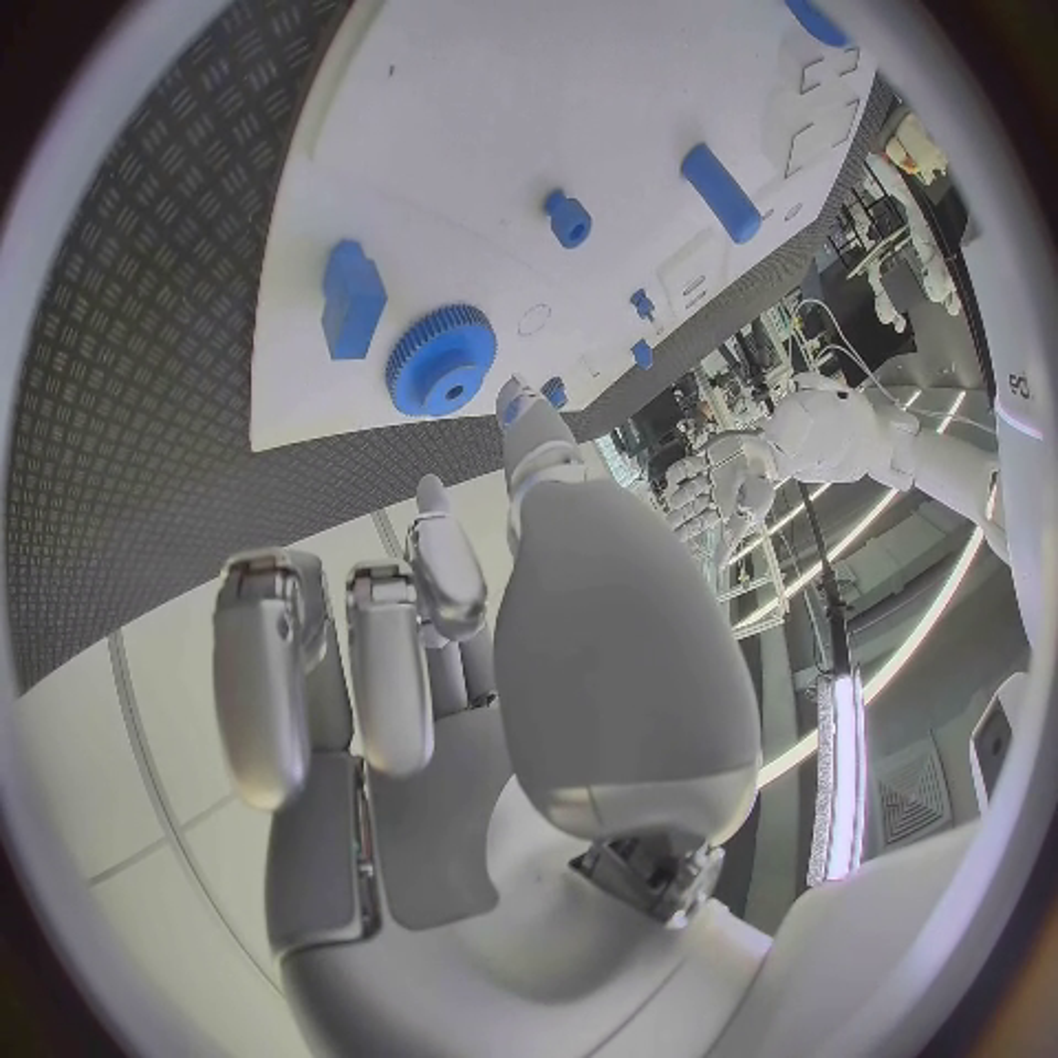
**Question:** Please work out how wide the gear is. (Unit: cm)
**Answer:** roughly 5.4 centimeters

